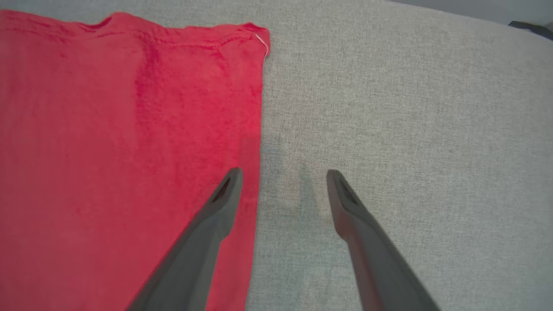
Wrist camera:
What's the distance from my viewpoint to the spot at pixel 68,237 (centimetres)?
About 15.1 centimetres from the camera.
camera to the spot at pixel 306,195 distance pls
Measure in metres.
0.163 metres or so.
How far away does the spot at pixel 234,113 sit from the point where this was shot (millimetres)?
Somewhere near 170 millimetres.
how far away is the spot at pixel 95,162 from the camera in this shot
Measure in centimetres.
15.7 centimetres.
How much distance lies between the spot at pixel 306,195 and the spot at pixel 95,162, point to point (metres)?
It's about 0.163 metres.
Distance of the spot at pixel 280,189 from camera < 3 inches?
No.
